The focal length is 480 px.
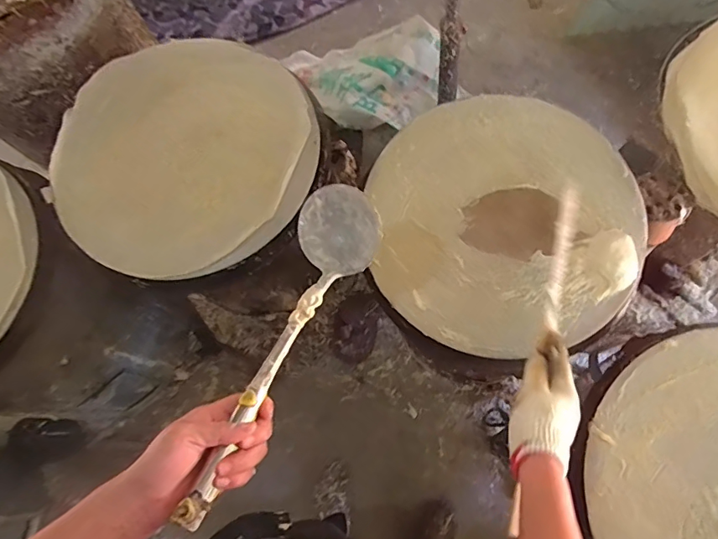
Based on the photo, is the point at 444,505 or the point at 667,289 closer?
the point at 667,289

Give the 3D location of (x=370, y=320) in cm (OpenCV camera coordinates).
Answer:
(4.4, 16.0, 147.7)

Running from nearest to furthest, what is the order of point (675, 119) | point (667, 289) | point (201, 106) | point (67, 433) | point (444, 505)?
point (675, 119) → point (201, 106) → point (667, 289) → point (67, 433) → point (444, 505)

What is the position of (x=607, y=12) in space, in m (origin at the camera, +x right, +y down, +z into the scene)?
(0.914, -0.932, 1.714)

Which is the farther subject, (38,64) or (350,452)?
(350,452)

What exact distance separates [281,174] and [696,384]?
621 mm

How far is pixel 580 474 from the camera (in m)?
0.545

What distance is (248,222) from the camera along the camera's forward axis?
70.0 cm

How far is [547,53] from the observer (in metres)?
1.811

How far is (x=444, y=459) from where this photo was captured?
131.2cm

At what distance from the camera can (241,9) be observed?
192.7 cm

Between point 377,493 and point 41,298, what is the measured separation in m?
0.957

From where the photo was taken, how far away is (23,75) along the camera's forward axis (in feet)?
2.853

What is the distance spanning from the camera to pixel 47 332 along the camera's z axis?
79.5 centimetres

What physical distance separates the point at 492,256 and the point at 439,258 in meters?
0.073

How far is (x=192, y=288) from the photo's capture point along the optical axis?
0.727 metres

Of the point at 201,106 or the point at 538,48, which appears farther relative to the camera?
the point at 538,48

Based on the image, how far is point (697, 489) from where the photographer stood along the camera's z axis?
51.0 centimetres

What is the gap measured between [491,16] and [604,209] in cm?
163.4

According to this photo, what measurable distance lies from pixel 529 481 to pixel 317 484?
0.995 metres

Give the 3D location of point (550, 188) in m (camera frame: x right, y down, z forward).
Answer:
(0.271, -0.113, 0.652)

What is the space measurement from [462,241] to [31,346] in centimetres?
65.0

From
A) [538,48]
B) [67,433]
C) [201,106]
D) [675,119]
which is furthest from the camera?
[538,48]
